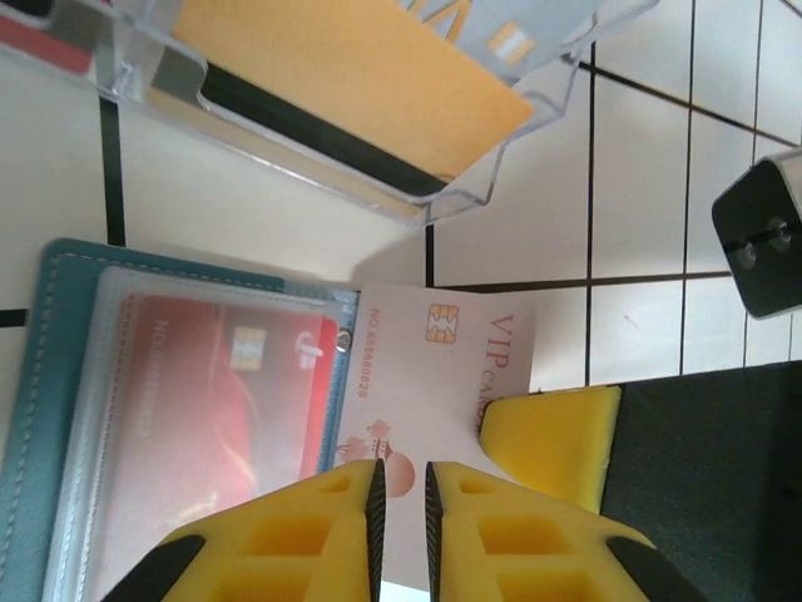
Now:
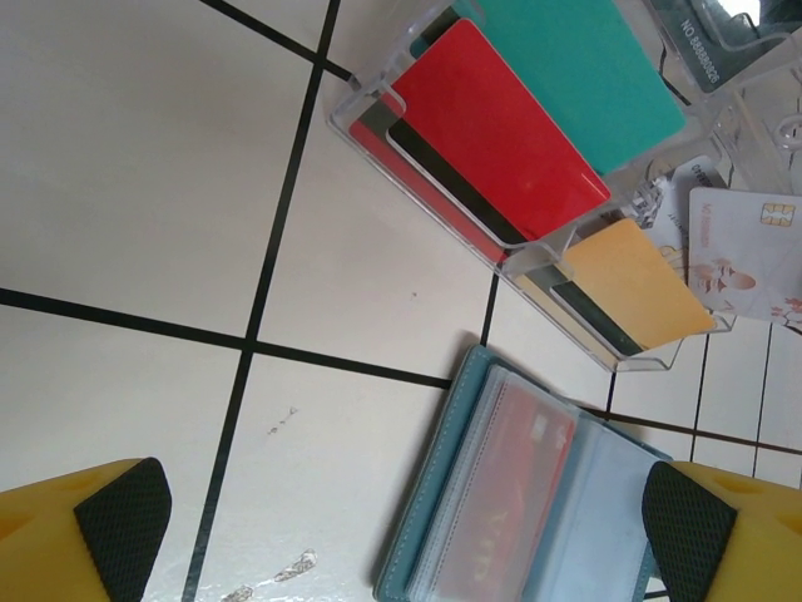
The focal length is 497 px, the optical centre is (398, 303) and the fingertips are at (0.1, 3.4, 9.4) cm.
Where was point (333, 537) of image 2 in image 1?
out of view
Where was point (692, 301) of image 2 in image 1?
[476, 73]
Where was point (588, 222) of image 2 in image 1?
out of view
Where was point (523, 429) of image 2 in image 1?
[207, 360]
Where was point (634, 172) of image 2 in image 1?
out of view
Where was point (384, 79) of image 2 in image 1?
out of view
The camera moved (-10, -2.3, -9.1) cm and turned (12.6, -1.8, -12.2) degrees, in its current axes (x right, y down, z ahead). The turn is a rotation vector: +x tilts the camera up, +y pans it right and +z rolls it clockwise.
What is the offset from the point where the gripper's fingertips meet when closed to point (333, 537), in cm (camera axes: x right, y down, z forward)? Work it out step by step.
In image 1: out of view, so can't triangulate
Estimated depth ≈ 17.6 cm
Right of the camera = (x - centre x) * depth / focal length = (333 - 398) * 17.6 / 497 = -2.3 cm
Down from the camera = (y - centre y) * depth / focal length = (537 - 303) * 17.6 / 497 = 8.3 cm
From the fingertips = (right, down, depth) - fingertips = (-2.3, 8.3, 17.6) - (0.1, 3.4, 9.4) = (-2.4, 4.9, 8.2) cm
Between the fingers? no
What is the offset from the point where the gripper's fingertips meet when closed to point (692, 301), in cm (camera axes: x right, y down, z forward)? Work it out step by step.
In image 1: (476, 73)
Lens distortion: small
Corrected for the turn = (476, 73) rotated by (-12.6, 1.8, 12.2) degrees = (519, 215)
Disparity in x = 519 - 692 = -173 px
Pixels from centre = 519 - 398 = 121 px
Depth = (focal length * move right - pixels from centre * move ahead) / disparity = (497 * (-10) - 121 * (-9.1)) / (-173) = (-4970 - (-1101.1)) / (-173) = -3868.9 / (-173) = 22.4 cm
Right of the camera = (x - centre x) * depth / focal length = (692 - 398) * 22.4 / 497 = 13.3 cm
Down from the camera = (y - centre y) * depth / focal length = (301 - 303) * 22.4 / 497 = -0.1 cm
From the fingertips = (right, down, depth) - fingertips = (13.3, -0.1, 22.4) - (0.1, 3.4, 9.4) = (13.2, -3.5, 13.0) cm
Between the fingers? no
